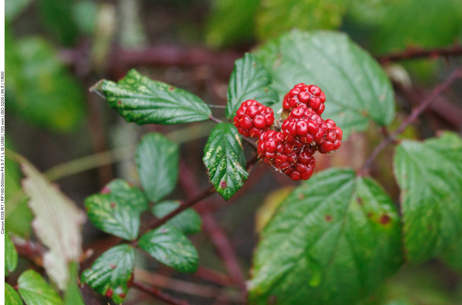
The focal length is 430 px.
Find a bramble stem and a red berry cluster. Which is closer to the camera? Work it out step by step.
Bramble stem: at (187, 204), depth: about 14.3 cm
Red berry cluster: at (292, 132), depth: about 11.6 cm
Depths: 11.6 < 14.3
Answer: red berry cluster
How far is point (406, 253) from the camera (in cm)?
18.6
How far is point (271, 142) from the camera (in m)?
0.118
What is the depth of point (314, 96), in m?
0.125
